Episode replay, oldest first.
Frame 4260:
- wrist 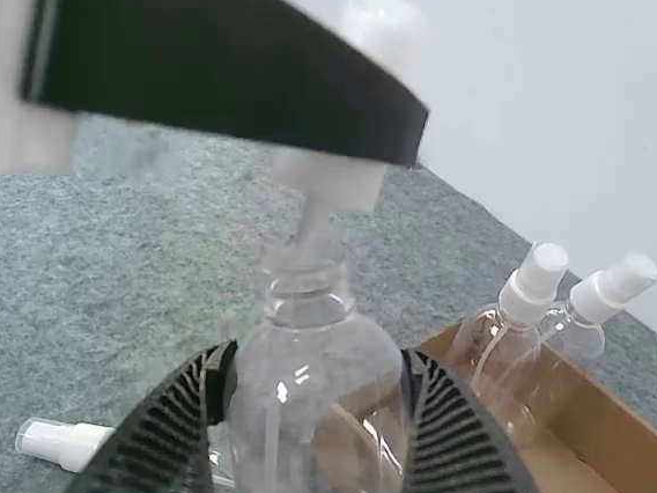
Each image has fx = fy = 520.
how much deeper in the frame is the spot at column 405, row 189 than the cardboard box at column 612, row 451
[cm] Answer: 26.9 cm.
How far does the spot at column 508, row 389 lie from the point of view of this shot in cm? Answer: 30.5 cm.
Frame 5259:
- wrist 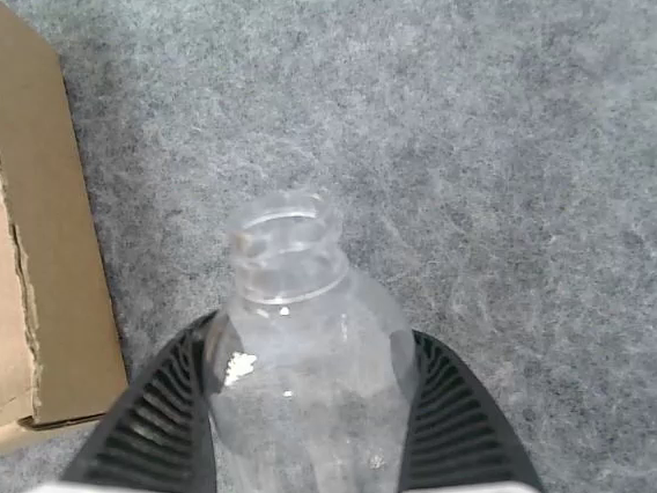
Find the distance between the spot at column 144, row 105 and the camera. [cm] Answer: 23.0 cm.
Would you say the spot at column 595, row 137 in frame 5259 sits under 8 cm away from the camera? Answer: No.
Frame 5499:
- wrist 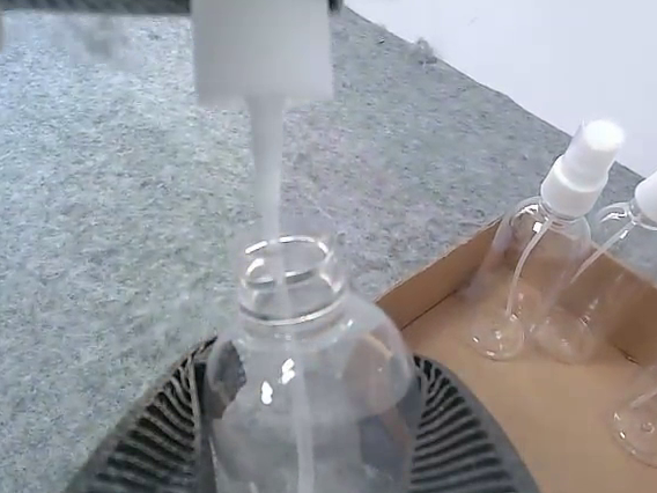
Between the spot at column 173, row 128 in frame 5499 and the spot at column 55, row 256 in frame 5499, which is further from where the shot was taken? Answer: The spot at column 173, row 128 in frame 5499.
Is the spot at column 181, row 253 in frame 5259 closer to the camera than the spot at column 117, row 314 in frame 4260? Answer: Yes.
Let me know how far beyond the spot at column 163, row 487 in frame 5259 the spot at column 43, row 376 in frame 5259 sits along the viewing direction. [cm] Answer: 7.0 cm.
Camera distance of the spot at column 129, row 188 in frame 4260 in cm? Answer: 46.5 cm.
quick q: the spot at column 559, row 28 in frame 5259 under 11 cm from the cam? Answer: No.
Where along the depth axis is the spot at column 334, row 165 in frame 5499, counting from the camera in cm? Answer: 42.8 cm.
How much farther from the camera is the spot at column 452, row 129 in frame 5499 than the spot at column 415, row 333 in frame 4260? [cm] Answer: 7.1 cm.
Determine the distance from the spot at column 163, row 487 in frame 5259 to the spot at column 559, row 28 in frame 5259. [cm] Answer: 20.7 cm.
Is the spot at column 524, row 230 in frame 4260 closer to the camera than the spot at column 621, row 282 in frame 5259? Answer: No.
